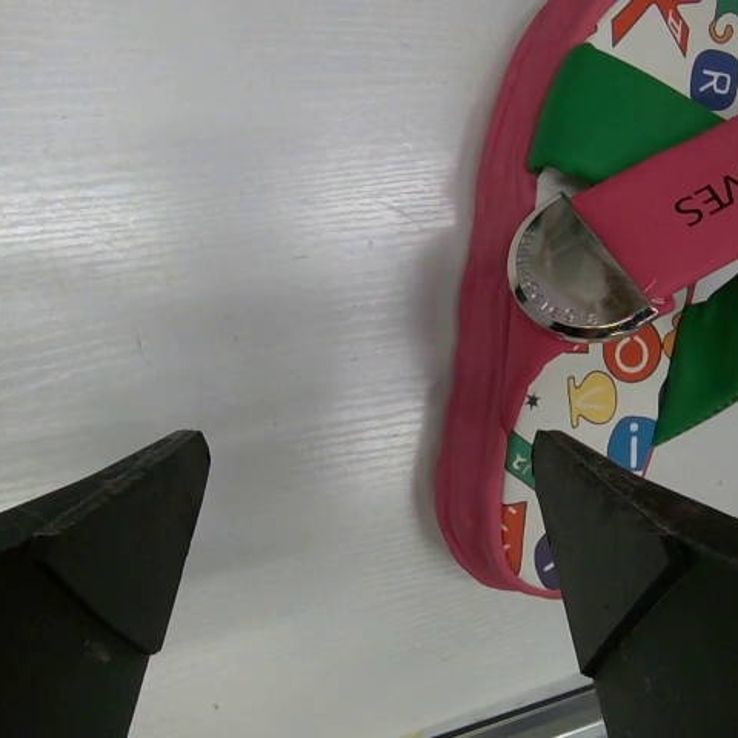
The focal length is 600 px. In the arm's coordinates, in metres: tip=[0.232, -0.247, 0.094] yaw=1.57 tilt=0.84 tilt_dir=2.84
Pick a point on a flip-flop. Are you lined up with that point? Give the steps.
Flip-flop: pixel (621, 91)
Going straight down, the gripper lands at: (306, 399)
Error right in the picture ≈ 0.098 m
Error up in the picture ≈ 0.106 m
Picture right, in the arm's axes = (cos(yaw), sin(yaw)) = (cos(1.57), sin(1.57)) = (0.001, 1.000)
Picture up, in the arm's axes = (-sin(yaw), cos(yaw)) = (-1.000, 0.001)
Move = error right * picture right + error up * picture up = 0.098 * (0.001, 1.000) + 0.106 * (-1.000, 0.001) = (-0.106, 0.098) m
New position = tip + move = (0.232, -0.247) + (-0.106, 0.098) = (0.126, -0.149) m
Length of the move = sqrt((-0.106)^2 + 0.098^2) = 0.144 m
Lined up (within 0.02 m)? 0.144 >= 0.02, so no
